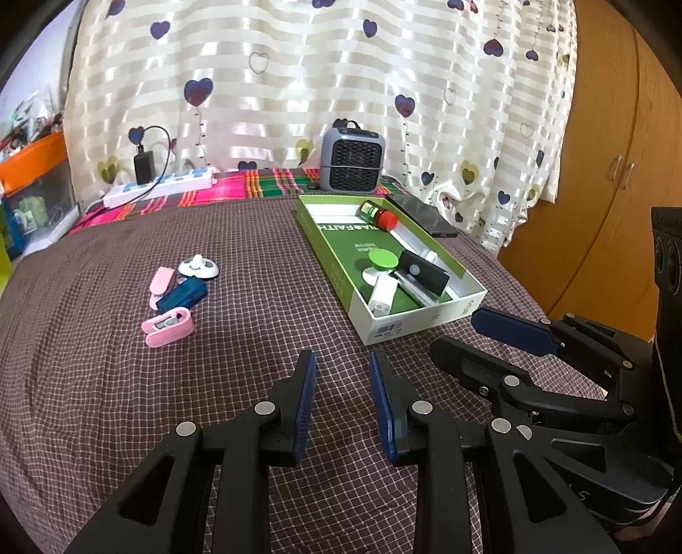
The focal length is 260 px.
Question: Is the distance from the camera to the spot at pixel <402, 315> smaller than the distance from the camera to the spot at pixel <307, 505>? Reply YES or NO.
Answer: NO

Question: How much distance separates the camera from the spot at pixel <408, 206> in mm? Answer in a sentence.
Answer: Looking through the camera, the spot at pixel <408, 206> is about 467 mm away.

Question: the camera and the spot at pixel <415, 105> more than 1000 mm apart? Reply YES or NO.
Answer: NO

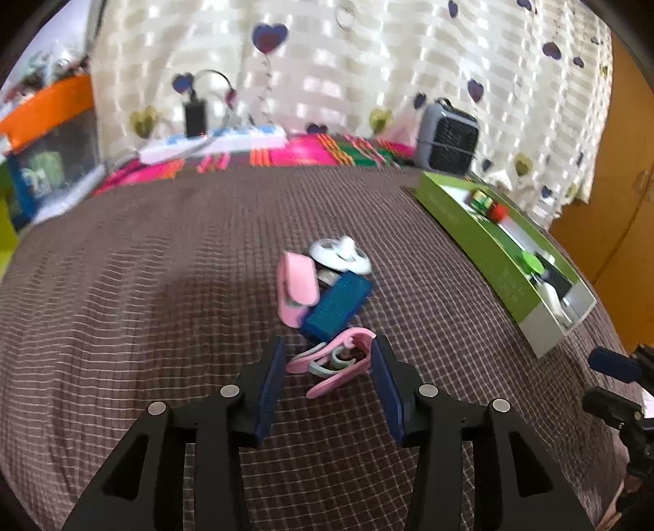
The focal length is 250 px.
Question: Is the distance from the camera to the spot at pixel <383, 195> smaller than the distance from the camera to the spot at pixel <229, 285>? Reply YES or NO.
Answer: NO

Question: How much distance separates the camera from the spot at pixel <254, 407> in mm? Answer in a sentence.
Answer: Looking through the camera, the spot at pixel <254, 407> is about 70 mm away.

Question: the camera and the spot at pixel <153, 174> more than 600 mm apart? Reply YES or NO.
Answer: NO

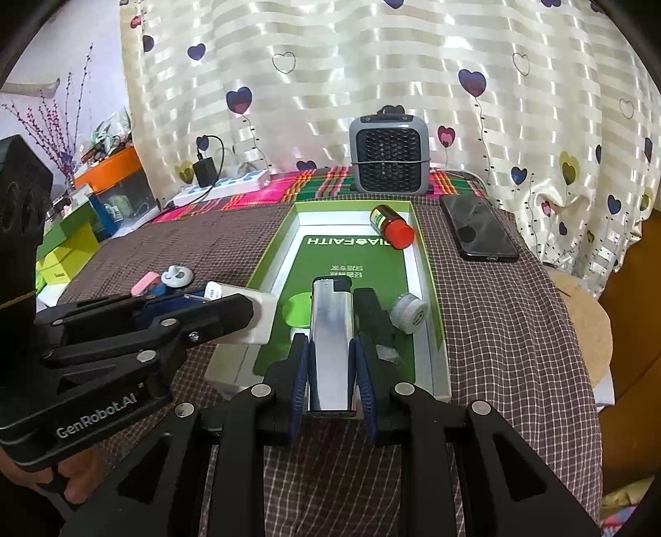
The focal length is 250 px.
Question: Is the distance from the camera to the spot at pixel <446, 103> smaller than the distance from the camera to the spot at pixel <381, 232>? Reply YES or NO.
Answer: NO

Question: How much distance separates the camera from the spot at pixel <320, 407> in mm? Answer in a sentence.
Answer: Looking through the camera, the spot at pixel <320, 407> is about 92 mm away.

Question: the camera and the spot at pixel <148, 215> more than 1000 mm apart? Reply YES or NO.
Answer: NO

